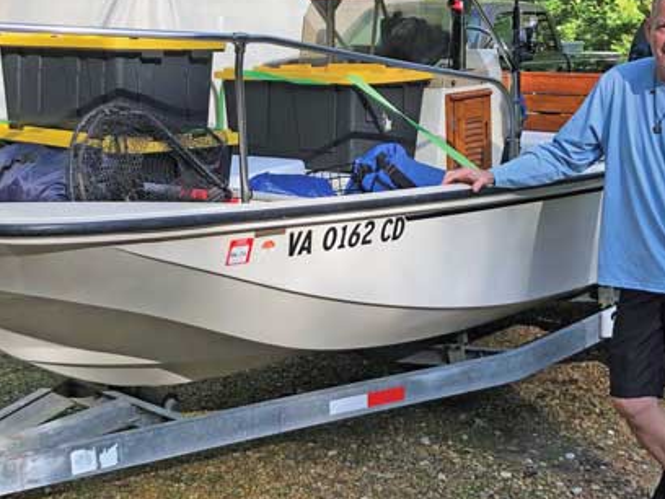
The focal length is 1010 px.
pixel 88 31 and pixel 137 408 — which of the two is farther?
pixel 137 408

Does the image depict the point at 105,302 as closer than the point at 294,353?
Yes

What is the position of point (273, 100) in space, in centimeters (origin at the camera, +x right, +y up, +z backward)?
(-25, 62, -417)

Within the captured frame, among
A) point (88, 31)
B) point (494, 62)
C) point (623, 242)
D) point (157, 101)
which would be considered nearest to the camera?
point (88, 31)

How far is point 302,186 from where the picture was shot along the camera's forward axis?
3404 mm

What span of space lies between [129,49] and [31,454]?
1564mm

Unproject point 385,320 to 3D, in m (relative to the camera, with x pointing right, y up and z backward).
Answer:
(0.19, -0.25, -3.61)

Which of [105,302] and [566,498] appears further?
[566,498]

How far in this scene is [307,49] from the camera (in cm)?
308

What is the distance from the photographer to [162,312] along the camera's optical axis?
305 cm

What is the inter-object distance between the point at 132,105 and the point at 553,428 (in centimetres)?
227

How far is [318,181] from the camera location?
11.3 ft

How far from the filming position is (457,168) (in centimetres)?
387

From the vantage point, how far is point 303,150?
4141 mm

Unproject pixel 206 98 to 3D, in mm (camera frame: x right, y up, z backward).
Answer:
(-491, 586, -3879)

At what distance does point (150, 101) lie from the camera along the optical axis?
377cm

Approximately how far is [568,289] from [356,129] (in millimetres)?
1196

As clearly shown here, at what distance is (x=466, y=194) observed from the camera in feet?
11.7

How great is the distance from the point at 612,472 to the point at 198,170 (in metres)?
2.04

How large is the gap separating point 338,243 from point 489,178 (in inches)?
25.9

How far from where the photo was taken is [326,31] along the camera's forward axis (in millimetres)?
5342

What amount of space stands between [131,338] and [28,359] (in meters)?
0.36

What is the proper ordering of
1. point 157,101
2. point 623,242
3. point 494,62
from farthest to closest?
point 494,62, point 157,101, point 623,242
